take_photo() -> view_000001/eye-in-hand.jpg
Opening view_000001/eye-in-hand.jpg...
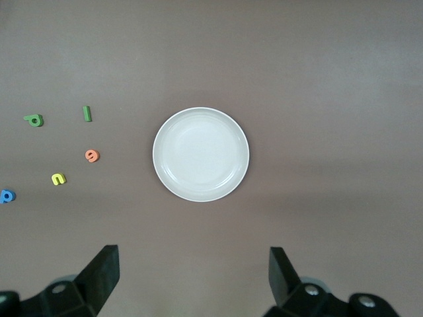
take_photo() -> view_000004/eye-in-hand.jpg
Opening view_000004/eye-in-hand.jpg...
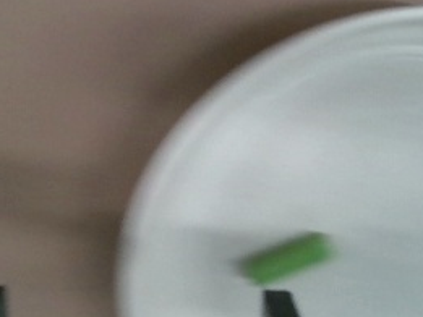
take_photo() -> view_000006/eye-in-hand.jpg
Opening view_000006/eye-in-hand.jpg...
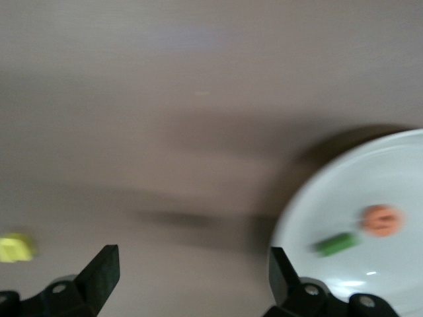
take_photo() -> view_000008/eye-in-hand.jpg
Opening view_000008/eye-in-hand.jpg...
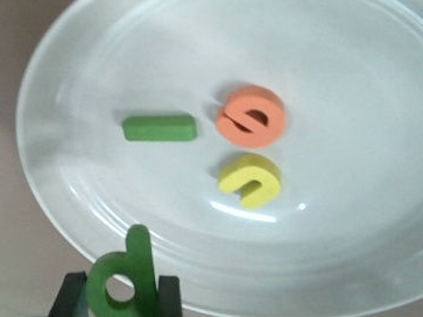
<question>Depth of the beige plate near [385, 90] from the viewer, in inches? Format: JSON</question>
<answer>{"estimate_in": 6.8}</answer>
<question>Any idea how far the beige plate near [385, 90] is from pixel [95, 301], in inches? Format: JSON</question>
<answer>{"estimate_in": 5.0}</answer>
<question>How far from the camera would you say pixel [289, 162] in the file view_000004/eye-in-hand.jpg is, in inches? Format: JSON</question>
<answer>{"estimate_in": 8.9}</answer>
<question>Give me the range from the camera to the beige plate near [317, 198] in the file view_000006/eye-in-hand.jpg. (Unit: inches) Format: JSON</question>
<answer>{"estimate_in": 7.6}</answer>
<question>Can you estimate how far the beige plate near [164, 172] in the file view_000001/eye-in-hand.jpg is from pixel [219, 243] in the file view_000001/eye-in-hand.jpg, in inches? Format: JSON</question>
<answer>{"estimate_in": 8.3}</answer>
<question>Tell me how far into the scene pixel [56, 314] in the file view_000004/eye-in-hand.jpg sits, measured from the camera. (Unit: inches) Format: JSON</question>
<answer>{"estimate_in": 9.9}</answer>
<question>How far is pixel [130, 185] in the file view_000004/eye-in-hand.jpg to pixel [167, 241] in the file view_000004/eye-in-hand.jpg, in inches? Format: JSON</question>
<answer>{"estimate_in": 1.0}</answer>
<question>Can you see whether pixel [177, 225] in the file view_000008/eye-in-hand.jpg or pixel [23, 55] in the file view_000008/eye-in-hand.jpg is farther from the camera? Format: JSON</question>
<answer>{"estimate": "pixel [177, 225] in the file view_000008/eye-in-hand.jpg"}</answer>
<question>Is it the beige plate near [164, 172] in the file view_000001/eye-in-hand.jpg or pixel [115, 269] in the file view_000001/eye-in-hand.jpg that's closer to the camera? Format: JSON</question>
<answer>{"estimate": "pixel [115, 269] in the file view_000001/eye-in-hand.jpg"}</answer>
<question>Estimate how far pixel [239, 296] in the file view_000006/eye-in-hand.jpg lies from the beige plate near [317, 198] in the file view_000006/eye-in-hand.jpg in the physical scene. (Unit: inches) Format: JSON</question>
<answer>{"estimate_in": 4.7}</answer>
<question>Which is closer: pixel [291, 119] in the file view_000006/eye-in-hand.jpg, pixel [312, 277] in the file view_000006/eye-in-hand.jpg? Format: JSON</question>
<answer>{"estimate": "pixel [291, 119] in the file view_000006/eye-in-hand.jpg"}</answer>
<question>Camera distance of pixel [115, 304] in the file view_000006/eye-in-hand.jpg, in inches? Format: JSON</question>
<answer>{"estimate_in": 9.6}</answer>
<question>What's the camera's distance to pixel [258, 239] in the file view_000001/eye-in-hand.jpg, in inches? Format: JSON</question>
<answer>{"estimate_in": 23.1}</answer>
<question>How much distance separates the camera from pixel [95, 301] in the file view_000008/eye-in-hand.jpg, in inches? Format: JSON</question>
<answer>{"estimate_in": 5.7}</answer>
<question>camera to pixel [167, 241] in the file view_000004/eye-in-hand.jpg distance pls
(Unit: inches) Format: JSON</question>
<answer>{"estimate_in": 9.0}</answer>
